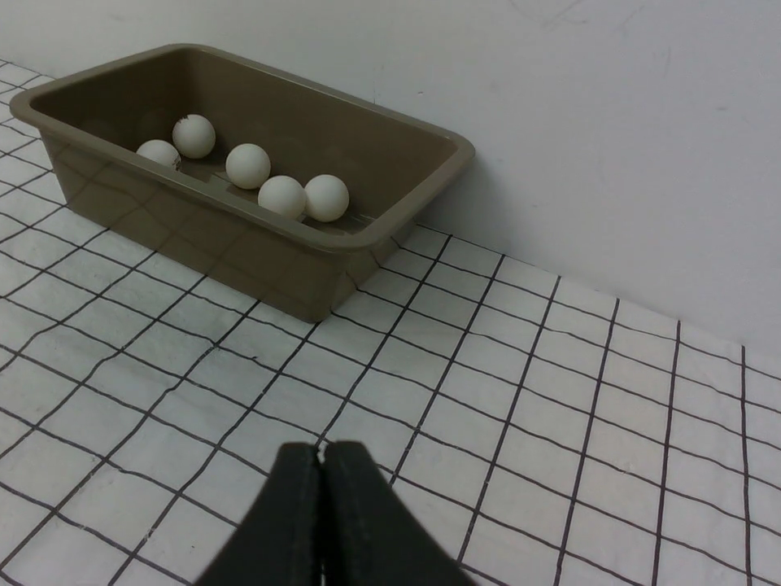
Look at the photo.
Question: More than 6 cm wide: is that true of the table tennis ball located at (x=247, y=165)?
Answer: no

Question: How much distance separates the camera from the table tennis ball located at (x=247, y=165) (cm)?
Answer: 64.4

